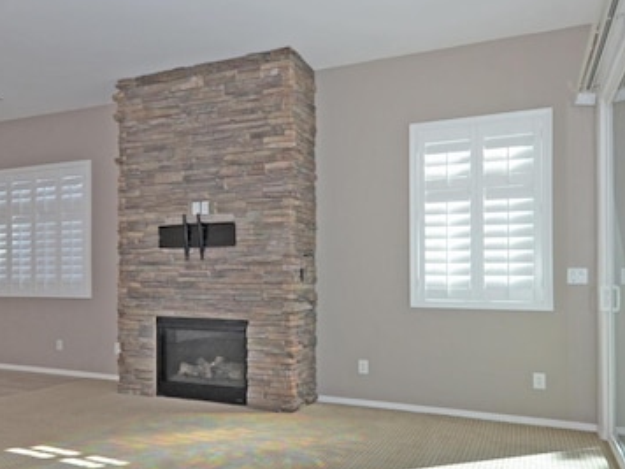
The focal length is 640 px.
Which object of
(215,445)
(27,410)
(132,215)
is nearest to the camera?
(215,445)

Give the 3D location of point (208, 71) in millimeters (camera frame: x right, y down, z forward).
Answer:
(-934, -1443, 5622)

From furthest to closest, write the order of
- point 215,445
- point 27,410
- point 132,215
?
point 132,215, point 27,410, point 215,445

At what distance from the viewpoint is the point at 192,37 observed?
16.4ft

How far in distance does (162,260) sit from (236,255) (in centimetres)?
76

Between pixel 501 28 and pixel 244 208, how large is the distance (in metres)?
2.40

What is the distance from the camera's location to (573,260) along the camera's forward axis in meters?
5.07

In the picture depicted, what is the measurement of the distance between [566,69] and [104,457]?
4.32 meters

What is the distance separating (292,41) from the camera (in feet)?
17.0

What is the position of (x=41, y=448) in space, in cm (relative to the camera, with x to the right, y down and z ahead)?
(-175, 139, 389)

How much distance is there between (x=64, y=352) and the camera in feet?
22.2

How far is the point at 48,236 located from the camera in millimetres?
6899

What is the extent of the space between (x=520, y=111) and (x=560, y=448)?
97.4 inches

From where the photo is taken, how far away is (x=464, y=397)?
5280 millimetres

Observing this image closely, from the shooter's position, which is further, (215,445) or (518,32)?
(518,32)

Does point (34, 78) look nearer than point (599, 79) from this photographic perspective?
No

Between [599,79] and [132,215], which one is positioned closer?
[599,79]

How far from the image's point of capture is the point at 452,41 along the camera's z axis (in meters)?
5.35

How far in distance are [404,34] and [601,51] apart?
1490 millimetres

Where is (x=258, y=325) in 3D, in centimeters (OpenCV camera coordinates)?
(-46, 77, 536)

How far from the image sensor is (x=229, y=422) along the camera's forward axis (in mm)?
4838

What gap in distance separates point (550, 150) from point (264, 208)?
7.25ft

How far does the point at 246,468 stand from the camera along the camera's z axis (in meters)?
3.72
